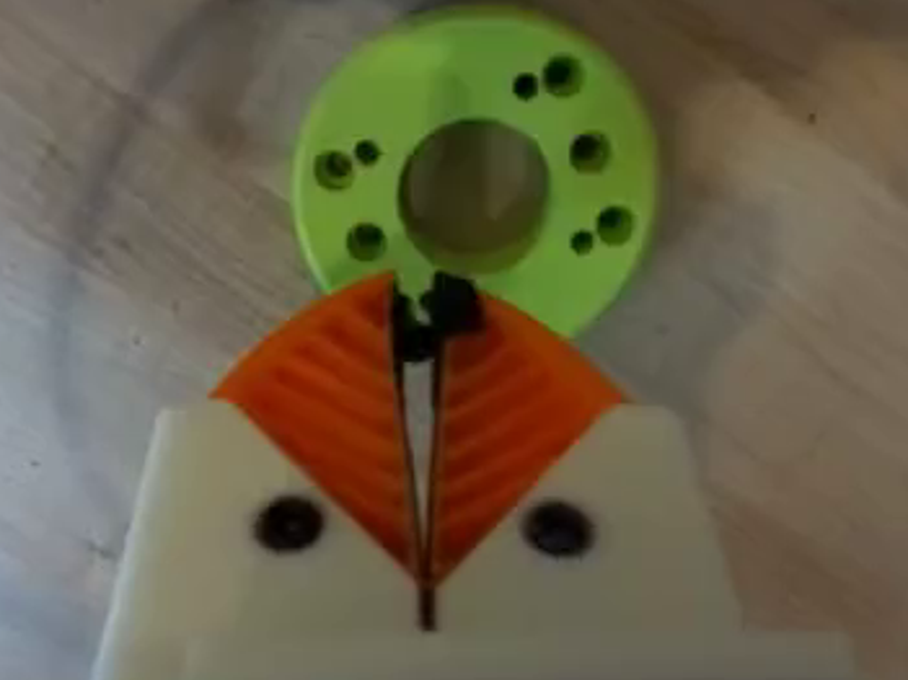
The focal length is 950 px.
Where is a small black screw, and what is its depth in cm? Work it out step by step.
Position in the image: (293, 518)
Opposite edges: (257, 524), (322, 524)
Size in the image = 322 - 257 = 65 px
Physical size ≈ 1.0 cm
Distance = focal length * physical size / size in the image = 950 * 1.0 / 65 = 14.6 cm
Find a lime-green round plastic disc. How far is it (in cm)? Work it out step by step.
Position in the image: (464, 65)
Opposite edges: (302, 127), (656, 193)
Size in the image = sqrt((656 - 302)^2 + (193 - 127)^2) = 360 px
Physical size ≈ 8.8 cm
Distance = focal length * physical size / size in the image = 950 * 8.8 / 360 = 23.2 cm
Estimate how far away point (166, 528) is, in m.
0.15
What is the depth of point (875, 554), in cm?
28.2
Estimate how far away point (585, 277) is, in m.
0.24
